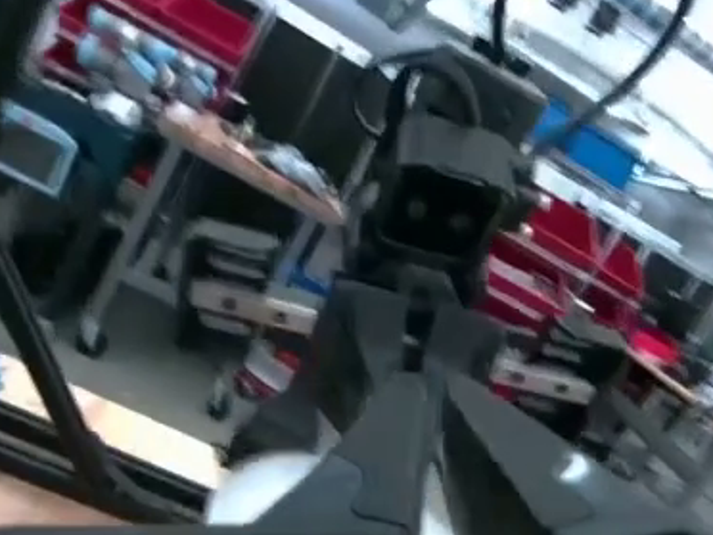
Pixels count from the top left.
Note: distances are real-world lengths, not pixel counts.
The distance of the spot at (x=169, y=188) from the spot at (x=66, y=93) is about 0.5 m.
The camera is separated from the spot at (x=54, y=223) by 2.3 m.
From the lens, the spot at (x=66, y=93) is about 2.1 m away.
